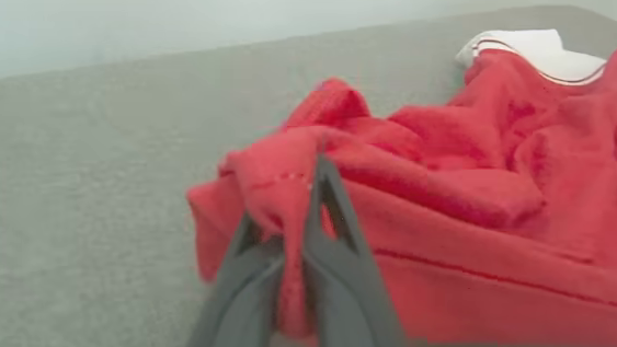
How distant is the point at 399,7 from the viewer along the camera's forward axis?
0.733 m

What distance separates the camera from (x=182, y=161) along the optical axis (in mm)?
298

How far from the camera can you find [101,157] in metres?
0.292

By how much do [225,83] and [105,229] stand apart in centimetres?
16.1

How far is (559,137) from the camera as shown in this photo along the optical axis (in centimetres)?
33.2

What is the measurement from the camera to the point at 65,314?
21.3 cm

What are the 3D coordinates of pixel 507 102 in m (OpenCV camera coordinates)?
(0.130, -0.046, 0.348)

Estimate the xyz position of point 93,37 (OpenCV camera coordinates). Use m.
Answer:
(-0.224, -0.143, 0.547)

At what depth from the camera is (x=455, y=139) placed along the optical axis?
287 millimetres

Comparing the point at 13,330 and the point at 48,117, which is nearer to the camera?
the point at 13,330

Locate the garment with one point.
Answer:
(530, 221)

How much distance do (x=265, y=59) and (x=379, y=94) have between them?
0.098m

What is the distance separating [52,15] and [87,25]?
3.5 centimetres

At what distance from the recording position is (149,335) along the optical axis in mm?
212

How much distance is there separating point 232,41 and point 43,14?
21.1 centimetres

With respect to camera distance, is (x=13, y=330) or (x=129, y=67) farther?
(x=129, y=67)

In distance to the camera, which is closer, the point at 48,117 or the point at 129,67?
the point at 48,117

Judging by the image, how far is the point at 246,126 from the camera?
0.333m
